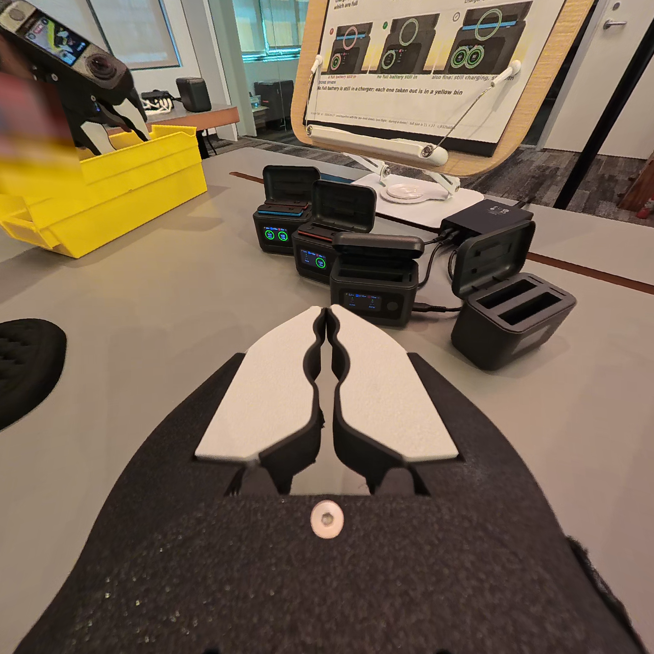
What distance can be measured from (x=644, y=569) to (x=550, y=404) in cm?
9.1

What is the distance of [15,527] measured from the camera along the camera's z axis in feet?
0.533

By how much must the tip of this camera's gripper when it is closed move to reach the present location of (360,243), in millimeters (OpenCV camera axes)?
(27, -58, 77)

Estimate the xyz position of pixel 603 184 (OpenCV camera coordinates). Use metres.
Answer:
(2.217, -1.145, 2.204)

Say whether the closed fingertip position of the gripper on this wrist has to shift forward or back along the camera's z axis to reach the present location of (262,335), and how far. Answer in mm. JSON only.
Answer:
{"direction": "forward", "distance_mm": 120}

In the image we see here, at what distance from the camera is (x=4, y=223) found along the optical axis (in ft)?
1.171

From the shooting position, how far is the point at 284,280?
324mm

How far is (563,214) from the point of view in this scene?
0.409m

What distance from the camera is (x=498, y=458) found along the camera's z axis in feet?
0.207

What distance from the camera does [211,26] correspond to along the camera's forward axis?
3087mm

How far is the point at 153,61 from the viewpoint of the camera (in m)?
3.129

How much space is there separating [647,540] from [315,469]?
18.1cm

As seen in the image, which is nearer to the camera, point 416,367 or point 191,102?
point 416,367

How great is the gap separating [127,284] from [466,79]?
17.05 inches

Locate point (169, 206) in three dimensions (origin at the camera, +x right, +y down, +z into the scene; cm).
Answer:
(-27.5, -21.0, 47.9)

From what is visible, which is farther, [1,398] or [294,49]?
[294,49]

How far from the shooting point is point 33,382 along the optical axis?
0.716 ft

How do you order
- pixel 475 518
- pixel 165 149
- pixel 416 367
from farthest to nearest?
pixel 165 149
pixel 416 367
pixel 475 518

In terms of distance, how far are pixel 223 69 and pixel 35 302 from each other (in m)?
4.540

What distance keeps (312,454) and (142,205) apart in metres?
0.514

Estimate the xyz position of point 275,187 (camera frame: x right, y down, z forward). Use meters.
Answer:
(-0.068, -0.183, 0.361)

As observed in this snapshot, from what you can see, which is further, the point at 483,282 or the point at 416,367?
the point at 483,282

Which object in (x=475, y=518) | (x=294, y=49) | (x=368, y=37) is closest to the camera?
(x=475, y=518)

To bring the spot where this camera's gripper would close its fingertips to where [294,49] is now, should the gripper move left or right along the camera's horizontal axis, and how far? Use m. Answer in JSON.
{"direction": "left", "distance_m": 0.486}

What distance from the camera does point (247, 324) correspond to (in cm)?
27.4

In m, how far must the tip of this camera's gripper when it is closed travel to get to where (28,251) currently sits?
0.518

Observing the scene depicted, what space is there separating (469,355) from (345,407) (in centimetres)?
18.8
